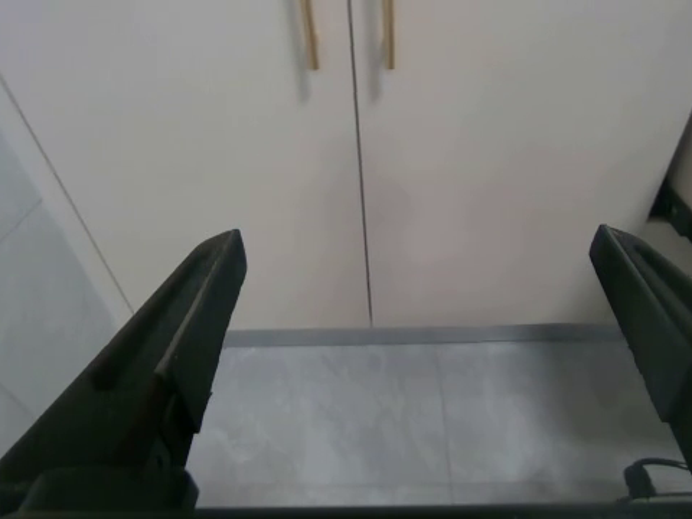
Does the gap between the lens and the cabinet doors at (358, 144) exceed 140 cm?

no

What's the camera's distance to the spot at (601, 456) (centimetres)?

74.4 cm

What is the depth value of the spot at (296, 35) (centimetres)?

51.0 cm

